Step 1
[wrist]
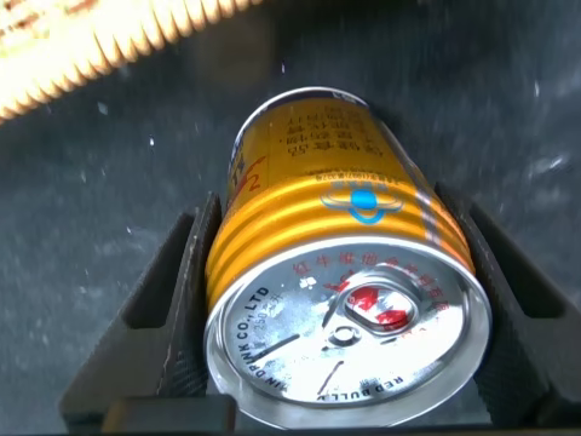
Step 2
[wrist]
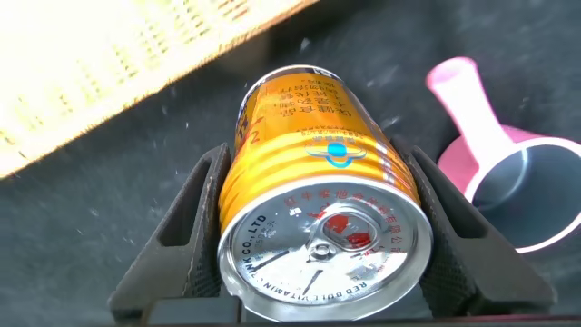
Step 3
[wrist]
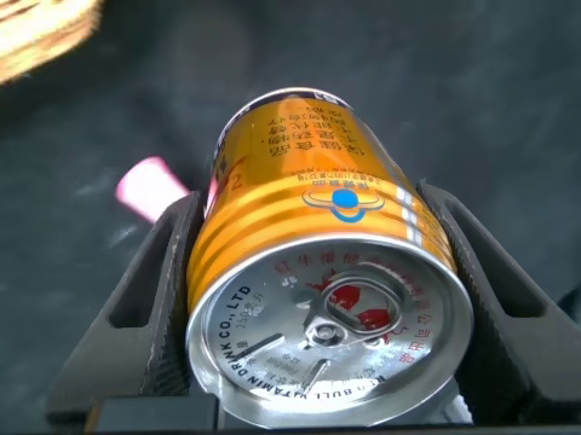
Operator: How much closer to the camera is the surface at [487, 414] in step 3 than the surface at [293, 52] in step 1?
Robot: 4.9cm
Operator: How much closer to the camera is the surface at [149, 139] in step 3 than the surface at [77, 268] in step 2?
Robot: 4.6cm
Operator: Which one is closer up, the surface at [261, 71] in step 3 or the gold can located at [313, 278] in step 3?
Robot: the gold can located at [313, 278] in step 3
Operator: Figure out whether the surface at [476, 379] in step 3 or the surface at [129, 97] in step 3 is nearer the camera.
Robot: the surface at [476, 379] in step 3
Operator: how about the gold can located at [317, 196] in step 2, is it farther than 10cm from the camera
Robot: nope
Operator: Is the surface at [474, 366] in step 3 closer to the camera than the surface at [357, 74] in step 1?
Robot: yep
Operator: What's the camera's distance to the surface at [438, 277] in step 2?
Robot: 8.3cm
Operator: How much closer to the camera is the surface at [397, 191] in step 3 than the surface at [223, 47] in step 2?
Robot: 6.3cm
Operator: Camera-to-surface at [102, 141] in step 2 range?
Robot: 23.5cm
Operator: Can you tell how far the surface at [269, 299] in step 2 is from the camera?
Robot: 9.5cm
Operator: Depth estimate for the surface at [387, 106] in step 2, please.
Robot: 22.5cm
